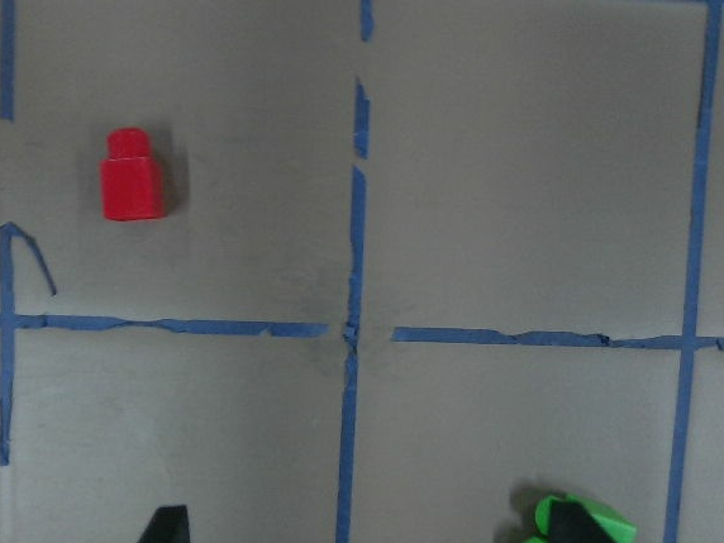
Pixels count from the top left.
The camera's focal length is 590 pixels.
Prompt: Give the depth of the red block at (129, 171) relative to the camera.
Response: 36.7 centimetres

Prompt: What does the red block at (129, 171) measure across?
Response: 3.5 centimetres

